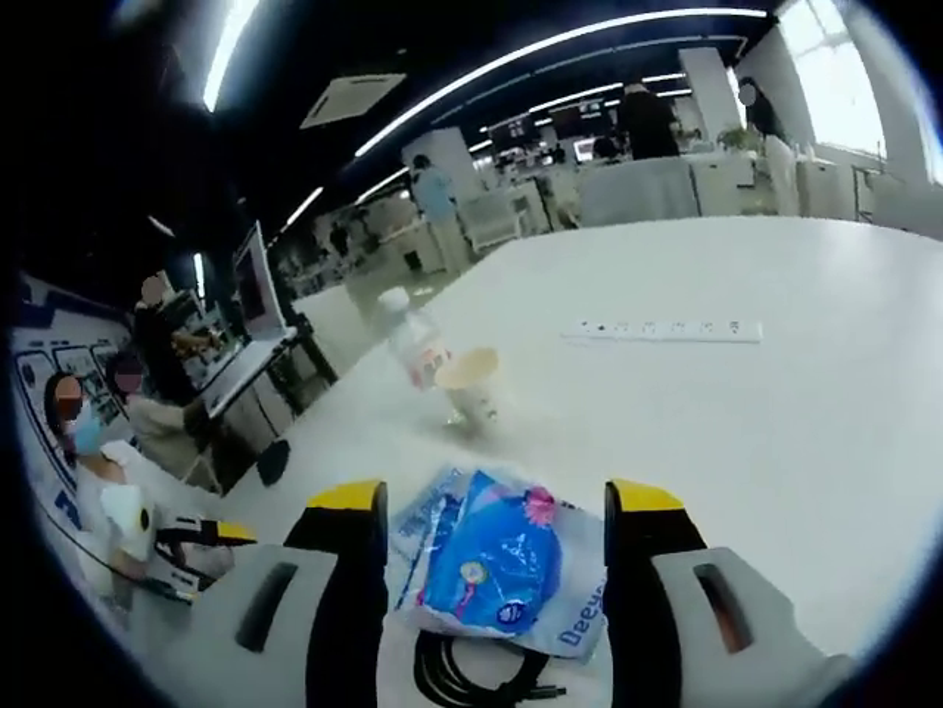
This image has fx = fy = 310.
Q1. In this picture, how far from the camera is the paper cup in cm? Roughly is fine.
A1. 32

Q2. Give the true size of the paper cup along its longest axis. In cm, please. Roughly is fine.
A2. 8

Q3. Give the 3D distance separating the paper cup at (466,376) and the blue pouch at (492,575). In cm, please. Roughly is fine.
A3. 20

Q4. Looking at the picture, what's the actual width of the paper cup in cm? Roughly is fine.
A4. 5

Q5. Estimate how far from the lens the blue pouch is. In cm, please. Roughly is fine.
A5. 17

